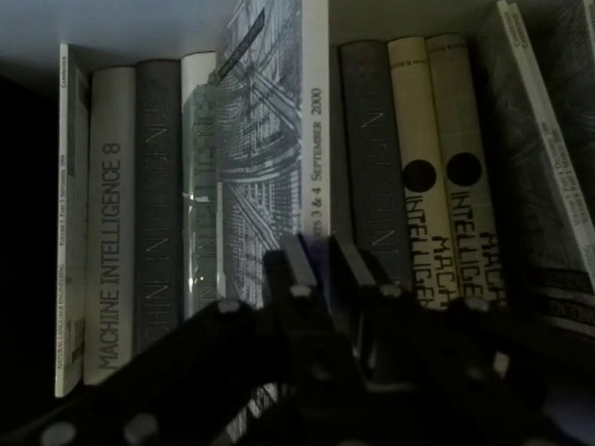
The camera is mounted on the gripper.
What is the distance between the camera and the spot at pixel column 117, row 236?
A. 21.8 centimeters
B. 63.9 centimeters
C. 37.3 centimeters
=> C
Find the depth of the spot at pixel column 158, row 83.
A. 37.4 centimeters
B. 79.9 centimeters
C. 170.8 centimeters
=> A
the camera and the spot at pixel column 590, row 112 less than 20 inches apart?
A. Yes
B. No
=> A
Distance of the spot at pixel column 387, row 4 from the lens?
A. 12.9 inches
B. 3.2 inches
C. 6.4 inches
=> A
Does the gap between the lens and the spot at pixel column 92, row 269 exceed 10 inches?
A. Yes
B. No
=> A
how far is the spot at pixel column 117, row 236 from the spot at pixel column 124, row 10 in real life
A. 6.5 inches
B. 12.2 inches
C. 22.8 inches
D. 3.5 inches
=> A
